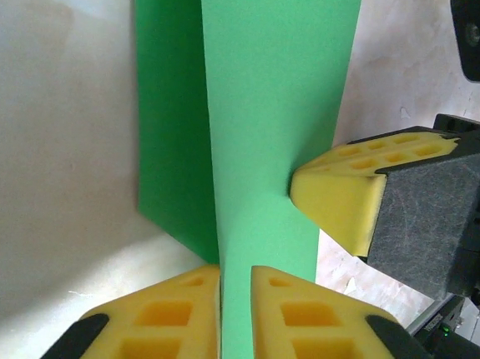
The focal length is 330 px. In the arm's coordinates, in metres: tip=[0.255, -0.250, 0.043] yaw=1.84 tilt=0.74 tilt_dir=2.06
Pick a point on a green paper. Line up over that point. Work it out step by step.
Green paper: at (175, 158)
Where the gripper would land: (185, 244)
Offset right in the picture ~ -0.002 m
Offset up in the picture ~ 0.031 m
Picture right, in the arm's axes = (cos(yaw), sin(yaw)) = (cos(1.84), sin(1.84)) = (-0.266, 0.964)
Picture up, in the arm's axes = (-sin(yaw), cos(yaw)) = (-0.964, -0.266)
Move = offset right * picture right + offset up * picture up = -0.002 * (-0.266, 0.964) + 0.031 * (-0.964, -0.266) = (-0.029, -0.010) m
Goal = tip + move = (0.255, -0.250) + (-0.029, -0.010) = (0.226, -0.260) m
Distance to move = sqrt((-0.029)**2 + (-0.010)**2) = 0.031 m
Lined up to begin with (within 0.02 m)? 0.031 >= 0.02, so no
